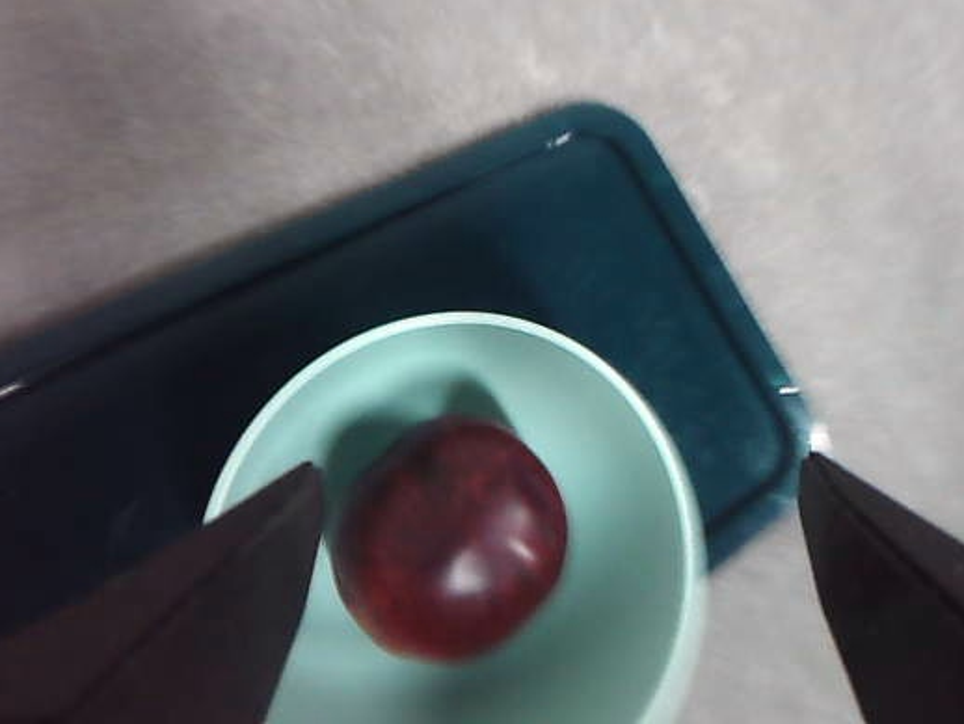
For the fingertips to be even with the dark tray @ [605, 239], the arm must advance 7 in.
The gap between the jaw tips and the pale green bowl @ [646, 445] is about 4 in.
In the wrist camera image, pointing straight at the dark maroon plum requires the gripper to move down.
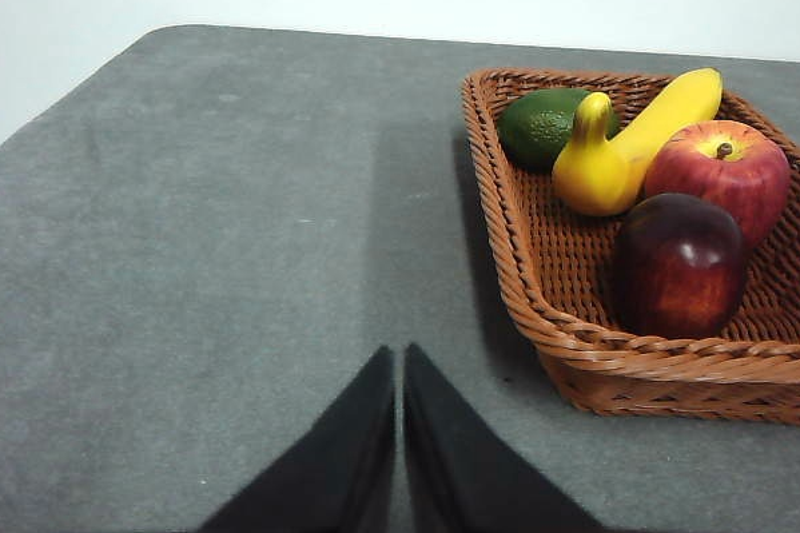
For the fingertips to be even with the banana, the arm must advance 11 in.
The gap between the jaw tips and the green avocado is about 12 in.
